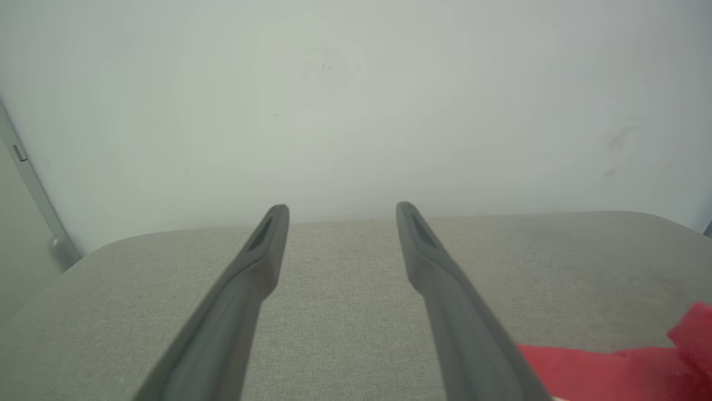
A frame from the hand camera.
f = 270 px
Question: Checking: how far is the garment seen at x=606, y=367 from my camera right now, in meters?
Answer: About 0.224 m.

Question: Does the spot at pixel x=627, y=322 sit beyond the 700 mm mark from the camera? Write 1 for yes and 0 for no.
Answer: 0

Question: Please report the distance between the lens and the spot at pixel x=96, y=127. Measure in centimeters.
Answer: About 55.3 cm.

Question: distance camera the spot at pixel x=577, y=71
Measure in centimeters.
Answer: About 59.0 cm.

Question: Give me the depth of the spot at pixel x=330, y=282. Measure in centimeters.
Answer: About 34.1 cm.

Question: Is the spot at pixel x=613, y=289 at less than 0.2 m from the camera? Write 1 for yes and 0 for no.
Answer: 0

